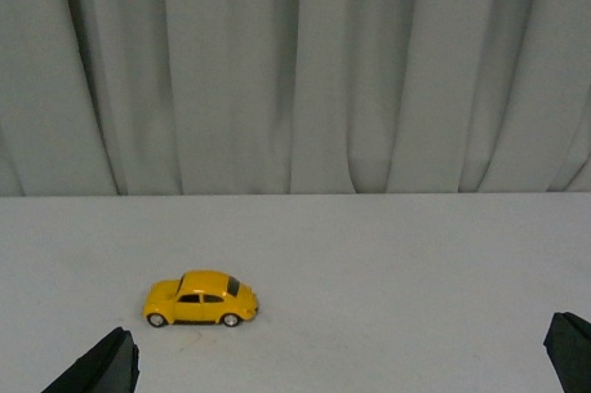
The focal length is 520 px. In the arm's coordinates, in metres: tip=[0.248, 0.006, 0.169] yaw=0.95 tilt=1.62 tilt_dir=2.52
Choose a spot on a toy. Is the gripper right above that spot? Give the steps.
Toy: at (207, 297)
Where the gripper would land: below the picture
Offset right in the picture ≈ -0.074 m
Offset up in the picture ≈ 0.289 m
Picture right, in the arm's axes = (cos(yaw), sin(yaw)) = (cos(0.95), sin(0.95)) = (0.582, 0.813)
Picture up, in the arm's axes = (-sin(yaw), cos(yaw)) = (-0.813, 0.582)
Move = offset right × picture right + offset up × picture up = -0.074 × (0.582, 0.813) + 0.289 × (-0.813, 0.582) = (-0.278, 0.108) m
Target = tip + move = (0.248, 0.006) + (-0.278, 0.108) = (-0.030, 0.114) m
Distance to move = √((-0.278)² + 0.108²) = 0.298 m
Lined up (within 0.02 m)? 0.298 ≥ 0.02, so no
